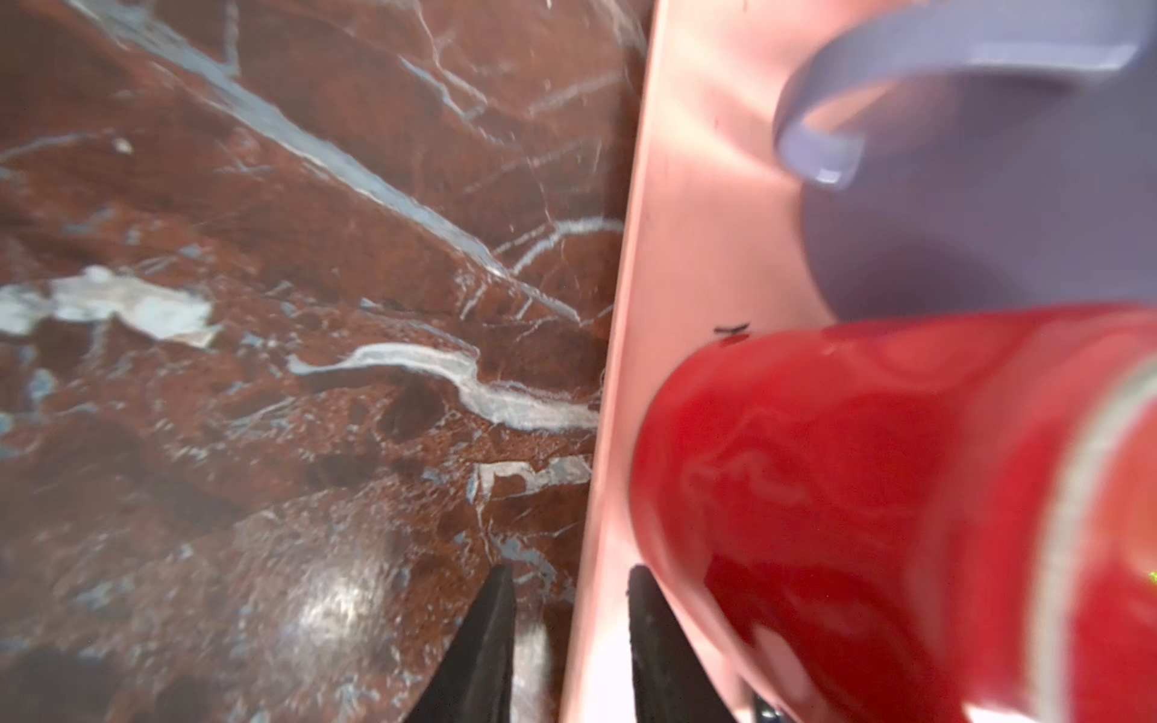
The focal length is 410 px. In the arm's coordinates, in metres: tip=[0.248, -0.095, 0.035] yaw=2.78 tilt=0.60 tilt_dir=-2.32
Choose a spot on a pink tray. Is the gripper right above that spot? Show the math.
Pink tray: at (713, 267)
Spot straight below the gripper: (551, 556)
Error right in the image ≈ 0.052 m
Error up in the image ≈ 0.081 m
Image right, in the arm's axes = (cos(yaw), sin(yaw)) = (cos(2.78), sin(2.78)) = (-0.935, 0.354)
Image up, in the arm's axes = (-sin(yaw), cos(yaw)) = (-0.354, -0.935)
Move = error right × image right + error up × image up = 0.052 × (-0.935, 0.354) + 0.081 × (-0.354, -0.935) = (-0.077, -0.057) m
Target = tip + move = (0.248, -0.095) + (-0.077, -0.057) = (0.171, -0.152) m
Length of the move = √((-0.077)² + (-0.057)²) = 0.096 m
Lined up (within 0.02 m)? 0.096 ≥ 0.02, so no
